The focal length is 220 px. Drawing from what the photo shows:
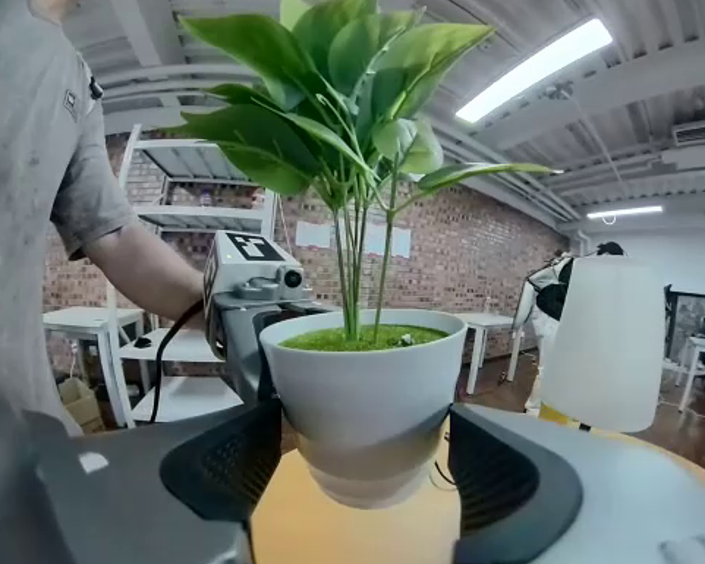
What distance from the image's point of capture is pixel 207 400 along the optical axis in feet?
4.504

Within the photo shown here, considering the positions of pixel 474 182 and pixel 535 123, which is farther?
pixel 474 182

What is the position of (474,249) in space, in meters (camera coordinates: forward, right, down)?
(2.666, 1.577, -0.438)

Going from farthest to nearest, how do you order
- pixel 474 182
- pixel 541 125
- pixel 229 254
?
pixel 474 182, pixel 541 125, pixel 229 254

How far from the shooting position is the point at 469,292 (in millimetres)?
2664

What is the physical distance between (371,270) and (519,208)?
2.764m

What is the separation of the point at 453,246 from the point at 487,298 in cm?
88.5

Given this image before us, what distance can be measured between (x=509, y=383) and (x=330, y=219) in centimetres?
267.9

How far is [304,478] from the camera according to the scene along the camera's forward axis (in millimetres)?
296

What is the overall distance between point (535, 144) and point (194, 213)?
363.9 centimetres

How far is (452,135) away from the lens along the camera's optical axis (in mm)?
1919

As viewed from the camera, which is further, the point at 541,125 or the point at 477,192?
the point at 477,192

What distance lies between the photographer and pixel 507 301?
9.550 ft

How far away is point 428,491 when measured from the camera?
0.876 feet

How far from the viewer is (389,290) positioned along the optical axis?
7.518 feet

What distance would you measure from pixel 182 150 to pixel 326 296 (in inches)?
64.18

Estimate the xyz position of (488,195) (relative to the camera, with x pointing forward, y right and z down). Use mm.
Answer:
(2740, 1899, -1245)

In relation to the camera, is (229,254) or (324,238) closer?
(229,254)

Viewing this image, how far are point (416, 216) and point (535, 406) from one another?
2.182m

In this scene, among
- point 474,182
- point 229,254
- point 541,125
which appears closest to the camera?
point 229,254

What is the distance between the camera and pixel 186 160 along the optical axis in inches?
52.01

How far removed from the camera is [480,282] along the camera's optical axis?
2716mm

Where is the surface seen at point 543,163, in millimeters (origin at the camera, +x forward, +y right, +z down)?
(2402, 2708, -1767)
